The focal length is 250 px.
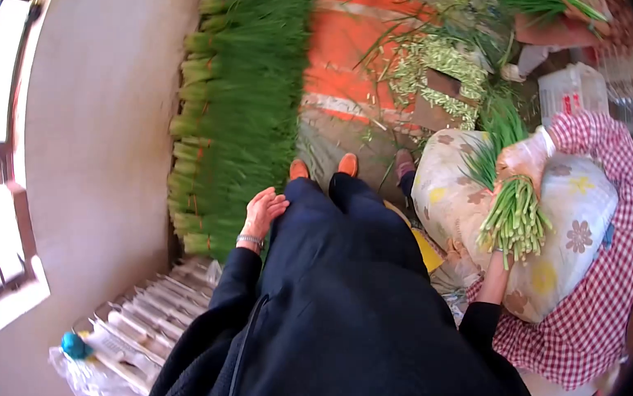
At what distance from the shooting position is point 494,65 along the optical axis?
37.72 inches

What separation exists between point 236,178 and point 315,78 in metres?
0.622

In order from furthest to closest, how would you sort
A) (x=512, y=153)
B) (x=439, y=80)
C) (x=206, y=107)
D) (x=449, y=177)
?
1. (x=206, y=107)
2. (x=439, y=80)
3. (x=449, y=177)
4. (x=512, y=153)

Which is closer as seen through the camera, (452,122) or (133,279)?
(133,279)

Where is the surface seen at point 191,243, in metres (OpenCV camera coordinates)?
(-0.614, 0.232, 1.126)

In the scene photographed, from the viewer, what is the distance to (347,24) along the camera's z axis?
3.392ft

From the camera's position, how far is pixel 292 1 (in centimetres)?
89.9

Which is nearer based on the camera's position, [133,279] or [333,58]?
[133,279]

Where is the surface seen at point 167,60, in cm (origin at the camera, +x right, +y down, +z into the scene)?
(-67.2, -63.1, 87.6)

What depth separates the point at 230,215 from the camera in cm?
117.4

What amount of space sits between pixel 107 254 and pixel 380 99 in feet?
4.508

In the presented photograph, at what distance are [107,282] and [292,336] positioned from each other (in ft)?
2.807

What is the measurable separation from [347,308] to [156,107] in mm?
1129

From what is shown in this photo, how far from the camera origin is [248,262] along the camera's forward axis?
449 mm

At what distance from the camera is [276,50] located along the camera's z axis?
0.961 m

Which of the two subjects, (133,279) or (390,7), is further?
(390,7)

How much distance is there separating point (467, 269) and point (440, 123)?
0.781 metres

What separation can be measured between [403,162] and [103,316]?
4.724 ft

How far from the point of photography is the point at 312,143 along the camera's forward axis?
1222 millimetres

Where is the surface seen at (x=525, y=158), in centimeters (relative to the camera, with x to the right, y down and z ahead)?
(41.5, -6.6, 36.1)

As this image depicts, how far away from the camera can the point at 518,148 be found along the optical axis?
1.248ft

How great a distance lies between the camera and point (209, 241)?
118.3 cm

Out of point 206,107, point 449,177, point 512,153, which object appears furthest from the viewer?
point 206,107
